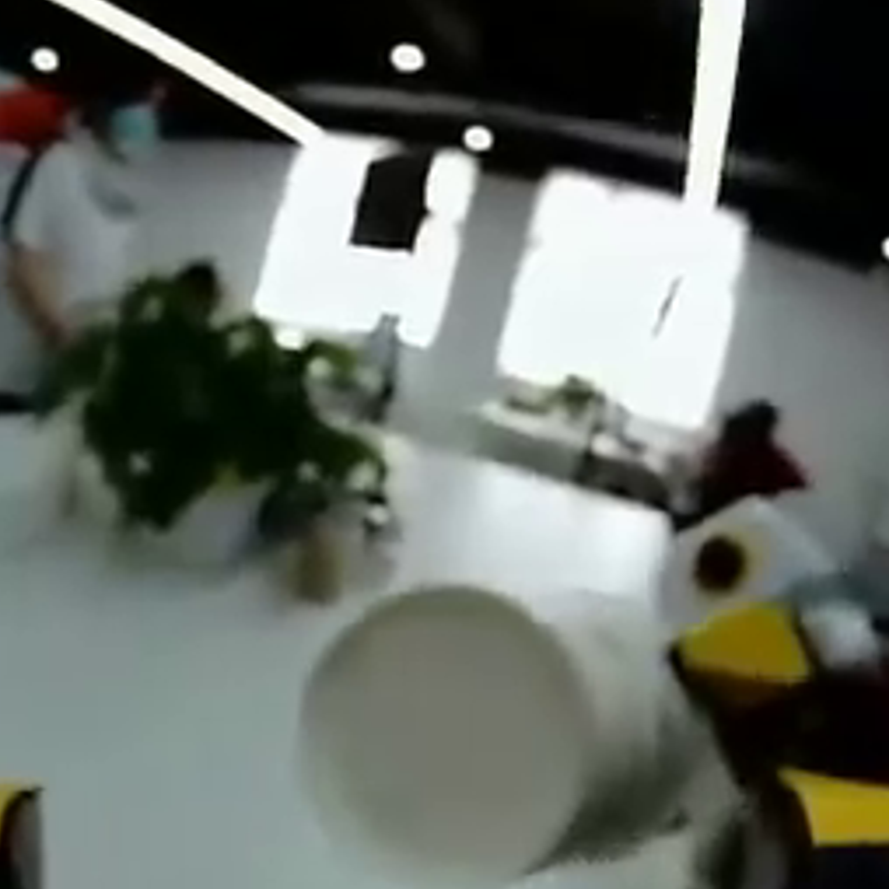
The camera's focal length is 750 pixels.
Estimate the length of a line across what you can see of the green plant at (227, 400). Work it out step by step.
Physical size: about 30.5 cm
Edges: (86, 444), (350, 362)
Size in the image = sqrt((350 - 86)^2 + (444 - 362)^2) = 276 px
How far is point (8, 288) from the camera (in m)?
1.359
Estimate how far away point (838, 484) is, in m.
4.382
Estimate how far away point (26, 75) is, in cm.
475.1
